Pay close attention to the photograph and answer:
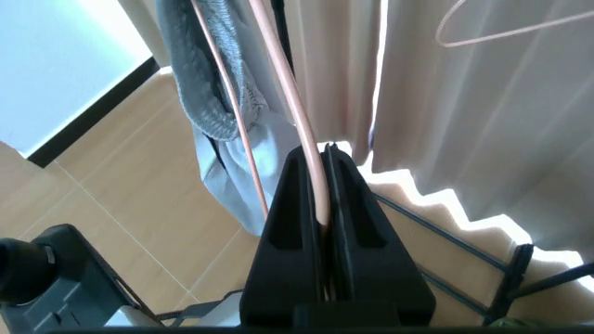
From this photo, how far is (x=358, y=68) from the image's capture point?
80.9cm

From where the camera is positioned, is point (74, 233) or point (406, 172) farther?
point (406, 172)

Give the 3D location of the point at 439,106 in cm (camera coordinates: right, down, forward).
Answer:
(37.8, -16.3, 78.8)

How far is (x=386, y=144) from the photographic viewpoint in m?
1.035

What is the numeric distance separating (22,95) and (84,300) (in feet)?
4.478

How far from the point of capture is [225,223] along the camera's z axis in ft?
3.871

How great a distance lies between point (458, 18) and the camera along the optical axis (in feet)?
1.911

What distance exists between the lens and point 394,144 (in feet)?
3.346

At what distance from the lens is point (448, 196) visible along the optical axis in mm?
1045

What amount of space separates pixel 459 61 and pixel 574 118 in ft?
0.878

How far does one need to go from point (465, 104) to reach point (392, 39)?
0.245m

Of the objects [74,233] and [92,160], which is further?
[92,160]

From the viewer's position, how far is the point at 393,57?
28.26 inches

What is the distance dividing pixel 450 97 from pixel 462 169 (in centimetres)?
32.6

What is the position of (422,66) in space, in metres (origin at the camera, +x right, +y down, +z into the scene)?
(0.300, -0.240, 0.706)

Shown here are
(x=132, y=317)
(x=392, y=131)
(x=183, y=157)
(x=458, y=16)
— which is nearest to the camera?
(x=132, y=317)

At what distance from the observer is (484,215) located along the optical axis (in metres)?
0.992

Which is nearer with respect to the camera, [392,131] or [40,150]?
[392,131]

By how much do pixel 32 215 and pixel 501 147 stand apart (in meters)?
1.905

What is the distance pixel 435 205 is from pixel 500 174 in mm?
220

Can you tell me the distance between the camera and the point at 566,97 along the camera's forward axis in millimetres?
610

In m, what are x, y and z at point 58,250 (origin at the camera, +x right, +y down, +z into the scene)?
(-0.369, 0.128, 0.464)

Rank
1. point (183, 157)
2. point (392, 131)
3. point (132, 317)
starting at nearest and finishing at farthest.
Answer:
1. point (132, 317)
2. point (392, 131)
3. point (183, 157)
